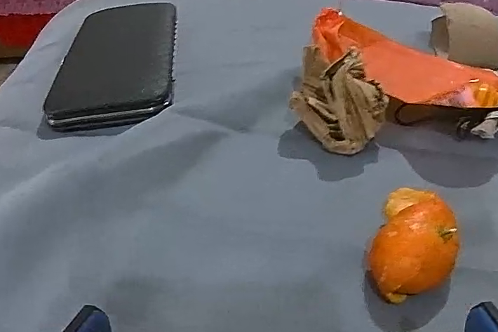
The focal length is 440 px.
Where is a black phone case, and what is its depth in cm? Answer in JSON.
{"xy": [114, 65], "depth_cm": 26.0}
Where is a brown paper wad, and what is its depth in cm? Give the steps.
Pixel: (342, 100)
Endpoints: (326, 150), (354, 50)
Size in pixels = √((354 − 326)² + (150 − 50)²) = 104 px
Real size ≈ 5.4 cm
Depth = focal length × real size / size in pixels = 440 × 5.4 / 104 = 22.8 cm
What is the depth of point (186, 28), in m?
0.328
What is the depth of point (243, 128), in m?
0.235
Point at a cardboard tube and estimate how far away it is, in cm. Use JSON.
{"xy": [471, 37], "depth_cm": 28.9}
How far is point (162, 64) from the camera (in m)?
0.262
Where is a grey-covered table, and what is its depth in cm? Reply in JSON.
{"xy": [214, 303], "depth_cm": 15.7}
